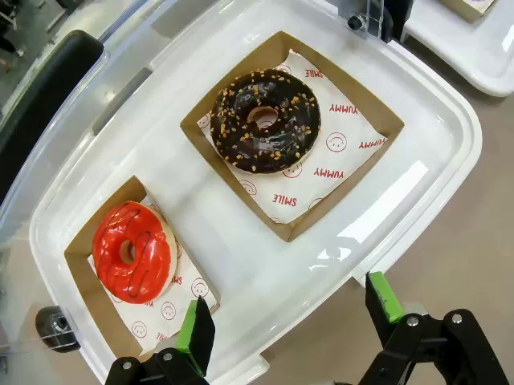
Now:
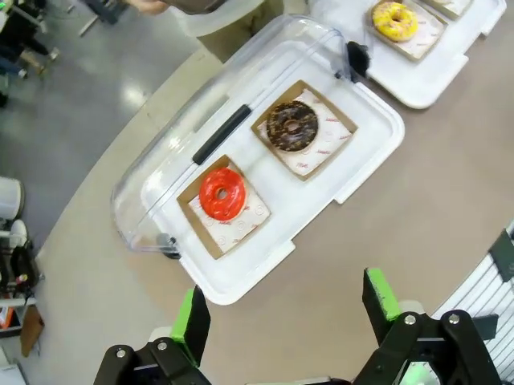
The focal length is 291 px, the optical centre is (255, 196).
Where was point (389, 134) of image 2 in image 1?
[455, 141]
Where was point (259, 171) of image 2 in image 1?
[199, 210]
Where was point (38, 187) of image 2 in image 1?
out of view
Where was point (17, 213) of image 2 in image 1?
out of view
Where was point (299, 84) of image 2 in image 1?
[279, 40]
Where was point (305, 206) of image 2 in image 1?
[289, 285]
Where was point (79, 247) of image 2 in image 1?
hidden
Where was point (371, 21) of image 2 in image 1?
out of view
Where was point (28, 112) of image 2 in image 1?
out of view
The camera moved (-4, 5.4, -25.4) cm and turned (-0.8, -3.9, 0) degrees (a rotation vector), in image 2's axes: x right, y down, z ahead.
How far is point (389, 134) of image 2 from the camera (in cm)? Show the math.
Match in image 1: (455, 141)
Lens distortion: too large to triangulate
Depth by eye ≈ 45.0 cm
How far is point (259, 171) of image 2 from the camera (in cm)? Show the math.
Match in image 1: (199, 210)
Lens distortion: small
With the camera's turn undone = (199, 210) rotated by (0.8, 3.9, 0) degrees = (219, 206)
Parallax in x = 219 − 259 = -40 px
Pixels from centre = 219 − 255 = -36 px
Depth = (focal length × move right − pixels from centre × move ahead) ÷ parallax = (291 × (-4) − (-36) × (-25.4)) ÷ (-40) = (-1164 − 914.4) ÷ (-40) = -2078.4 ÷ (-40) = 52.0 cm
